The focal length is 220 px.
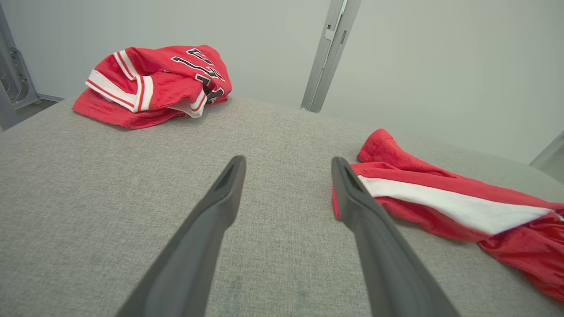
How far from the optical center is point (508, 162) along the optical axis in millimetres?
472

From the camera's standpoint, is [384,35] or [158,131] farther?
[384,35]

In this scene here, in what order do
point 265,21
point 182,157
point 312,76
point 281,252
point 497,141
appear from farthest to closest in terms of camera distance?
point 497,141 > point 312,76 > point 265,21 > point 182,157 > point 281,252

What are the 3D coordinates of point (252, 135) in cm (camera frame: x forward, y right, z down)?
(30.0, -4.1, -2.1)

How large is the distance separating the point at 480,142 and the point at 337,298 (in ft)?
3.19

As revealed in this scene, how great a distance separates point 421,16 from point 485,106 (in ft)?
1.34

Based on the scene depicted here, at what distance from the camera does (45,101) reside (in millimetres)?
770

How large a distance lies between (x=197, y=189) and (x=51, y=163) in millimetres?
146

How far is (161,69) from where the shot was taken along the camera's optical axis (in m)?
0.29

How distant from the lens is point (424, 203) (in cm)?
20.7

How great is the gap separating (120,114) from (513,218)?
453mm

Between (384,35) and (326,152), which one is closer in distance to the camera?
(326,152)

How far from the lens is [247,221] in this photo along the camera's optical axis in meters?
0.19

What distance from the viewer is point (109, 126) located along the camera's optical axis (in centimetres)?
25.8

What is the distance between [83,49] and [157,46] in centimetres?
25.8

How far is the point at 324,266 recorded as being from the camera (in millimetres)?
177

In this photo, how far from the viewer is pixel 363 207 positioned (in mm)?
77

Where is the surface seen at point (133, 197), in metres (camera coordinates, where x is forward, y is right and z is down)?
(0.189, -0.133, 0.042)

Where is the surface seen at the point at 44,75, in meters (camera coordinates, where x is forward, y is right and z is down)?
(0.712, -0.844, -0.268)

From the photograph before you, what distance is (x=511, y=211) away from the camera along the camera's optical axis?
0.21 metres

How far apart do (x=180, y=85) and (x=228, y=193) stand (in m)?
0.25

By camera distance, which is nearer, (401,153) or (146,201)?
(146,201)

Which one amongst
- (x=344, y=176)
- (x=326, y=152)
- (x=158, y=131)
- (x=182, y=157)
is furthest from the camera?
(x=326, y=152)
